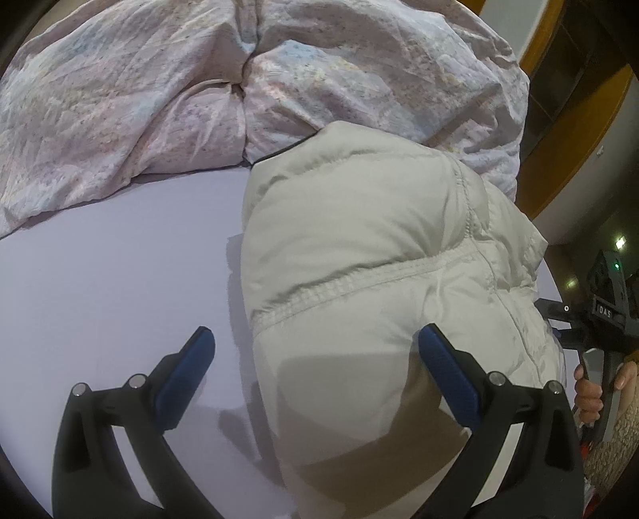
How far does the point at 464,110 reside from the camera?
0.886 feet

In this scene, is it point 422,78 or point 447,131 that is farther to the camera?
point 447,131

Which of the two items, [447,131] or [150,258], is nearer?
[150,258]

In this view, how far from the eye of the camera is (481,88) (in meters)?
0.232

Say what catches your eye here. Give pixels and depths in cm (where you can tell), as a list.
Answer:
- pale lavender bed sheet (112,288): 16.2 cm
- folded cream puffer jacket (383,280)
- crumpled pastel duvet (200,88): 21.4 cm

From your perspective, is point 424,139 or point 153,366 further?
point 424,139

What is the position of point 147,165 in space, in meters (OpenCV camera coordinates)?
(-0.208, -0.119, 0.233)

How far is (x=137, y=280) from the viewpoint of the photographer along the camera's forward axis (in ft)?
0.568

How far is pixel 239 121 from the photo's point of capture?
0.256 metres

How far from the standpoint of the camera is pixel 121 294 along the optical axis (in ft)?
0.533

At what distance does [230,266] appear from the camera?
0.676 ft

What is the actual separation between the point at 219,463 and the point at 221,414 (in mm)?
37

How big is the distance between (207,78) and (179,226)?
0.188 m

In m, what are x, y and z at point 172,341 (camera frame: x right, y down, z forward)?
(-0.110, 0.060, 0.157)

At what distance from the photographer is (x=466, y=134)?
0.307m

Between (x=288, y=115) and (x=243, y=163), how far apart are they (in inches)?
3.47

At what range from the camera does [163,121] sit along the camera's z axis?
20.6 cm
